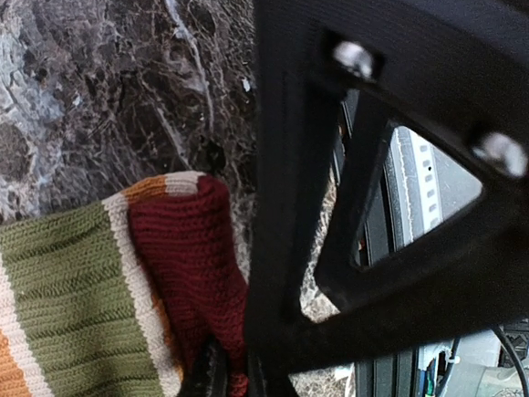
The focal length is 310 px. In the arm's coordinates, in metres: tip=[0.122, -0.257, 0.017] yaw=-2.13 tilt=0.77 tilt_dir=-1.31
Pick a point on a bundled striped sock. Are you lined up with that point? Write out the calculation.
Bundled striped sock: at (183, 233)
Where the gripper would land, going straight down: (222, 336)
Gap right in the image ≈ -0.021 m
Gap up in the image ≈ 0.039 m
Image right, in the arm's axes = (cos(yaw), sin(yaw)) = (cos(-2.13), sin(-2.13)) = (-0.531, -0.848)
Image up, in the arm's axes = (-sin(yaw), cos(yaw)) = (0.848, -0.531)
Move = gap right * image right + gap up * image up = -0.021 * (-0.531, -0.848) + 0.039 * (0.848, -0.531) = (0.044, -0.003) m
Target = tip + move = (0.122, -0.257) + (0.044, -0.003) = (0.166, -0.260) m
Distance to move = sqrt(0.044^2 + (-0.003)^2) = 0.044 m
Lined up (within 0.02 m)? 0.044 >= 0.02, so no
